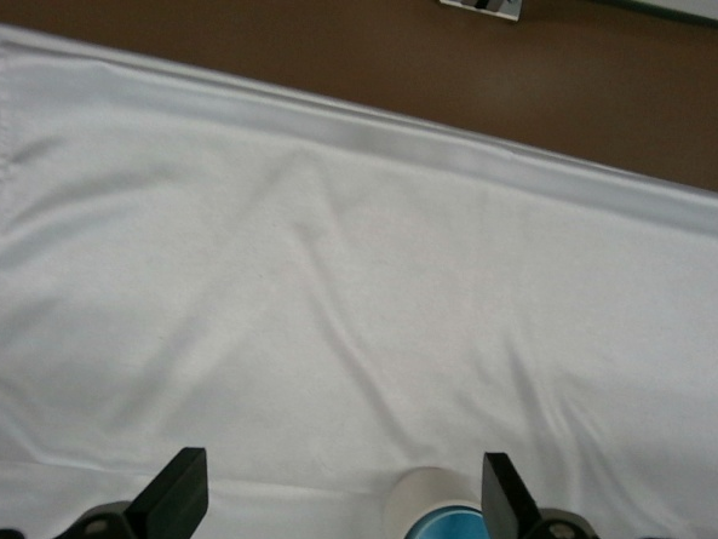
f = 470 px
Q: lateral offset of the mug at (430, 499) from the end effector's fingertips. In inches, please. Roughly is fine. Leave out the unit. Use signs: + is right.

2

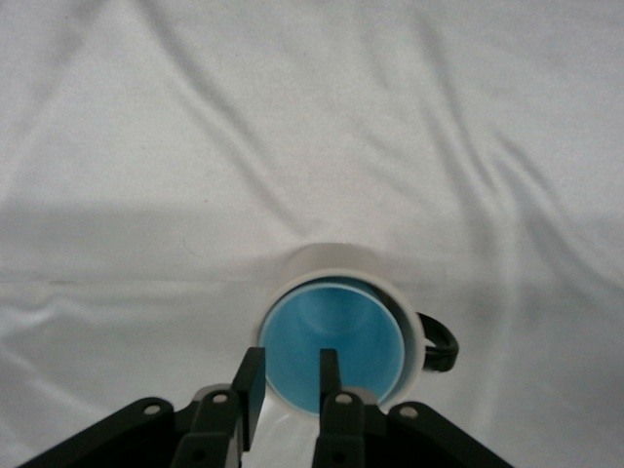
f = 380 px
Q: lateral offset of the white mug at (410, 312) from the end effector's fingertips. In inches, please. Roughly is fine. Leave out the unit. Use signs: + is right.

3

